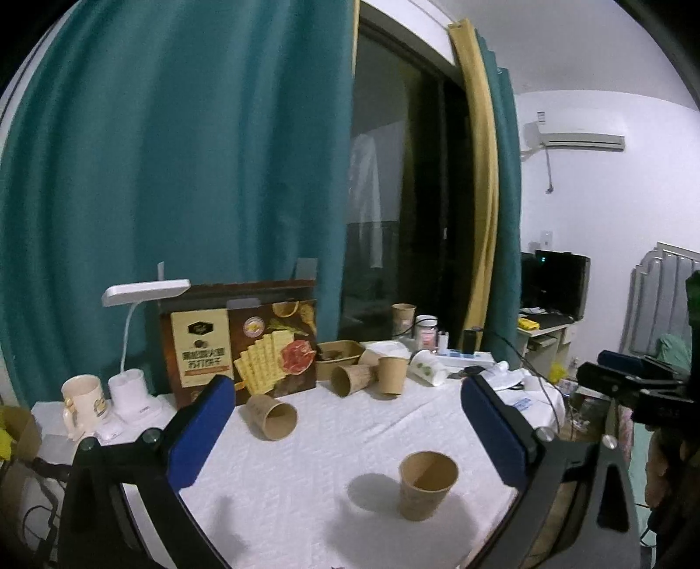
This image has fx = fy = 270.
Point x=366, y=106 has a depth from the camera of 123 cm.
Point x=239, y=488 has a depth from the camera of 30 cm.
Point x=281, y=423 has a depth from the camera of 46 cm.
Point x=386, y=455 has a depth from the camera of 40 cm.
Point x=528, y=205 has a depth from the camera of 181 cm.
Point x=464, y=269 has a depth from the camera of 122 cm.
